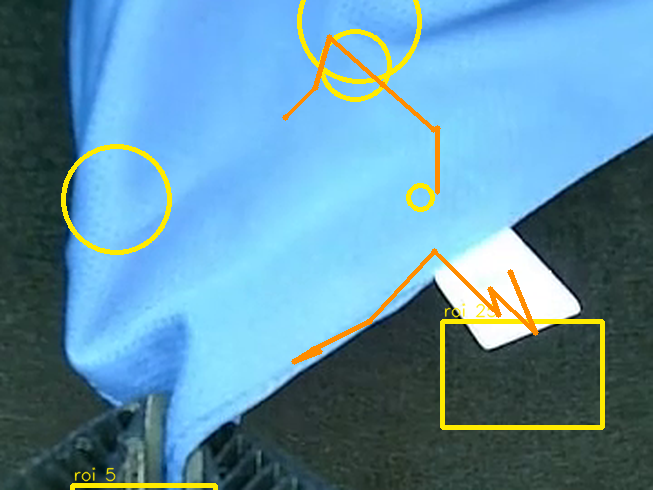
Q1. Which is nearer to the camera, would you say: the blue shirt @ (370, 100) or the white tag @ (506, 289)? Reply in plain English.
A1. Out of the blue shirt @ (370, 100) and the white tag @ (506, 289), closest to the camera is the blue shirt.

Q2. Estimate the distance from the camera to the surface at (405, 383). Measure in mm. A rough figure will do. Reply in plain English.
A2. The distance between the lens and the surface at (405, 383) is 207 mm.

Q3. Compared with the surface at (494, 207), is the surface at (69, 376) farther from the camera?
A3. Yep.

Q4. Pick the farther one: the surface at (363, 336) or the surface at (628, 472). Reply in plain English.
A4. Of the surface at (363, 336) and the surface at (628, 472), the more remote from the camera is the surface at (628, 472).

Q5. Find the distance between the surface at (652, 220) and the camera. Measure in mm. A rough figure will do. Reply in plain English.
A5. Measured from the camera, the surface at (652, 220) is 194 mm away.

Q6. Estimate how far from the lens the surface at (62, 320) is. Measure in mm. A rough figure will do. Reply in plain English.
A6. The surface at (62, 320) sits 179 mm from the camera.

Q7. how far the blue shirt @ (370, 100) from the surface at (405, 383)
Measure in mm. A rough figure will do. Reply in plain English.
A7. Straight-line distance, the blue shirt @ (370, 100) to the surface at (405, 383): 87 mm.

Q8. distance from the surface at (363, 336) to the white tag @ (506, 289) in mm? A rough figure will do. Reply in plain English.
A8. In the real scene, the surface at (363, 336) and the white tag @ (506, 289) are separated by 35 mm, point to point.

